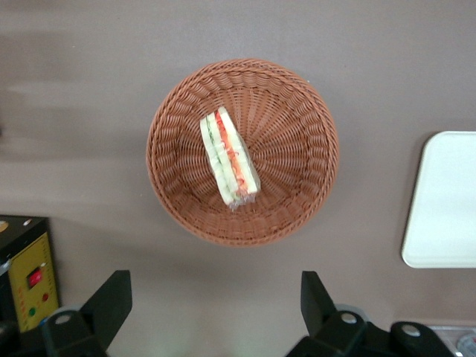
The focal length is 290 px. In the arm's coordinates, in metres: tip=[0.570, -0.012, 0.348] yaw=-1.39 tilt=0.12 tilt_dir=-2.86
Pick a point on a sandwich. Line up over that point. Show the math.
Sandwich: pixel (227, 158)
Going straight down, the gripper lands at: (227, 173)
Offset right in the image ~ 0.000 m
Offset up in the image ~ 0.017 m
Image right, in the arm's axes = (cos(yaw), sin(yaw)) = (cos(-1.39), sin(-1.39)) = (0.180, -0.984)
Image up, in the arm's axes = (-sin(yaw), cos(yaw)) = (0.984, 0.180)
Move = offset right * image right + offset up * image up = 0.000 * (0.180, -0.984) + 0.017 * (0.984, 0.180) = (0.017, 0.003) m
Goal = tip + move = (0.570, -0.012) + (0.017, 0.003) = (0.587, -0.009) m
Length of the move = sqrt(0.017**2 + 0.003**2) = 0.017 m
Lined up before moving (within 0.02 m)? 0.017 < 0.02, so yes
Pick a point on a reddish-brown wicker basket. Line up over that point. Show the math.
Reddish-brown wicker basket: pixel (297, 149)
Going straight down, the gripper lands at: (227, 173)
Offset right in the image ~ 0.115 m
Offset up in the image ~ 0.014 m
Image right, in the arm's axes = (cos(yaw), sin(yaw)) = (cos(-1.39), sin(-1.39)) = (0.180, -0.984)
Image up, in the arm's axes = (-sin(yaw), cos(yaw)) = (0.984, 0.180)
Move = offset right * image right + offset up * image up = 0.115 * (0.180, -0.984) + 0.014 * (0.984, 0.180) = (0.034, -0.111) m
Goal = tip + move = (0.570, -0.012) + (0.034, -0.111) = (0.604, -0.123) m
Length of the move = sqrt(0.034**2 + (-0.111)**2) = 0.116 m
Lined up before moving (within 0.02 m)? 0.116 >= 0.02, so no
